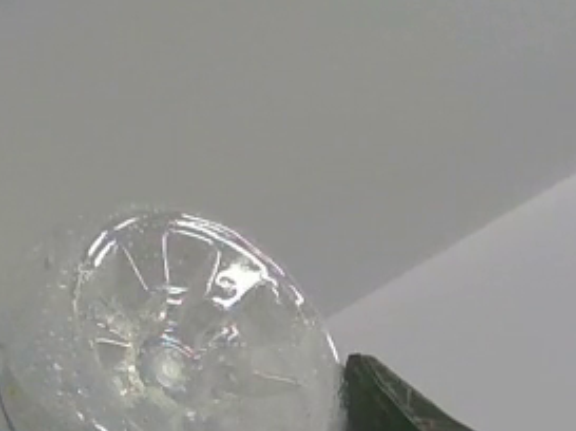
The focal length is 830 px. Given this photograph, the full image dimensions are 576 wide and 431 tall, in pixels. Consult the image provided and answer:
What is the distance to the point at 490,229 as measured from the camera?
86.4 centimetres

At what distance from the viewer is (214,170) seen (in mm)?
586

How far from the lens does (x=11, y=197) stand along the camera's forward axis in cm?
52.0

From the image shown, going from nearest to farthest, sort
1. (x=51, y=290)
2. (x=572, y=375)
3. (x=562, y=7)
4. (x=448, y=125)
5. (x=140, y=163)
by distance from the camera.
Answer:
(x=51, y=290), (x=140, y=163), (x=562, y=7), (x=448, y=125), (x=572, y=375)

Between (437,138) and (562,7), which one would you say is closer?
(562,7)

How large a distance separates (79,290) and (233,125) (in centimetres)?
41.4

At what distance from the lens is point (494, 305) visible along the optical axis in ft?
2.76

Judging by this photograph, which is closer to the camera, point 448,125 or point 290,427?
point 290,427

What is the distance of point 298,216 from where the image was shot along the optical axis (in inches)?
27.16

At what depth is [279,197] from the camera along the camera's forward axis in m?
0.66

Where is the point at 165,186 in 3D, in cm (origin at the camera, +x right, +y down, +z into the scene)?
(-8.7, -2.0, 57.8)

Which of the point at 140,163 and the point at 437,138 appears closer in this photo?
the point at 140,163

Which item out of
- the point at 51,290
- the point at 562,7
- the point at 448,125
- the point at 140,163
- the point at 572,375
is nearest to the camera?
the point at 51,290

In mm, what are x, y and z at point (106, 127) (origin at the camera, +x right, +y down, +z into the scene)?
(-111, -53, 502)

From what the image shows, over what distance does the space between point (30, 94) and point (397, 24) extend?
235 millimetres

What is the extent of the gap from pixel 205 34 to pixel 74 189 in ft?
0.46

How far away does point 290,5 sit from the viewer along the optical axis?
0.49 metres

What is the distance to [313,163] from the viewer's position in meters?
0.63

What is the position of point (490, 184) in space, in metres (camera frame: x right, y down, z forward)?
(0.180, -0.026, 0.784)

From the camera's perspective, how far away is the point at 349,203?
70.7 centimetres

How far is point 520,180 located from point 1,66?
1.723 feet

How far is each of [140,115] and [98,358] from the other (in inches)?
15.02

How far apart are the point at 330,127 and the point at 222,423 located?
18.73 inches
